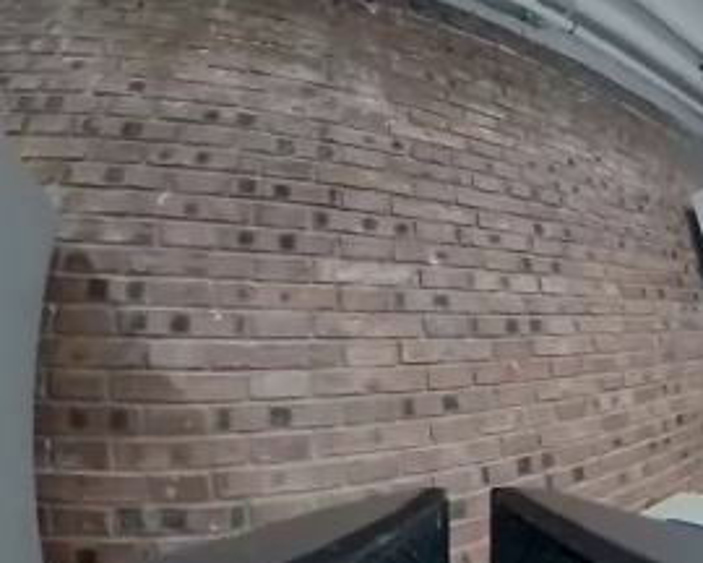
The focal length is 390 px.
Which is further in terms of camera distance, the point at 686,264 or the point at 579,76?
the point at 579,76

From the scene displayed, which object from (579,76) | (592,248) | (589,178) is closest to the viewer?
(592,248)

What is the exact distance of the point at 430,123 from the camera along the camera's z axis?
1.058m

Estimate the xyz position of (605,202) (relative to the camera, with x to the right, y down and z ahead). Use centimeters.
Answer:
(88.6, -29.6, 117.8)

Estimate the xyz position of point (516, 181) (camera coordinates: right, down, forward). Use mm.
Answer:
(485, -310, 1082)

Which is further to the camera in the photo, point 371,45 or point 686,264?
point 686,264

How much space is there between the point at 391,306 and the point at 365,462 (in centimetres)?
33.6

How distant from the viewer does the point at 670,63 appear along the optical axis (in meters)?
1.253

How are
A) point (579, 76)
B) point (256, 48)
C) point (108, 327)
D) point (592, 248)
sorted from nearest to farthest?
point (108, 327) → point (256, 48) → point (592, 248) → point (579, 76)

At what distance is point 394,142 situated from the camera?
100.6 centimetres

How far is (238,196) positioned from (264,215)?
0.228 ft

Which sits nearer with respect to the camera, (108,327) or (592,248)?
(108,327)

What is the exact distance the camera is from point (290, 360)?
2.568ft

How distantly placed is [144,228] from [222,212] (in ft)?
0.524

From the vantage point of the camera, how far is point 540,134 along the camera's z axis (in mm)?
1186

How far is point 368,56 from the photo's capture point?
3.543 ft

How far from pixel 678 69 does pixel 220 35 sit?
1.878 m

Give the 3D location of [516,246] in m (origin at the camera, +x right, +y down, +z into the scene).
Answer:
(0.450, -0.101, 1.007)

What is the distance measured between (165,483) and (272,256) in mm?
476

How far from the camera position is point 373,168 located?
96.4cm

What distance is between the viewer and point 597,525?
68 mm

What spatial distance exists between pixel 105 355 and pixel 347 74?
2.911 ft

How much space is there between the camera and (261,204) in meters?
0.865
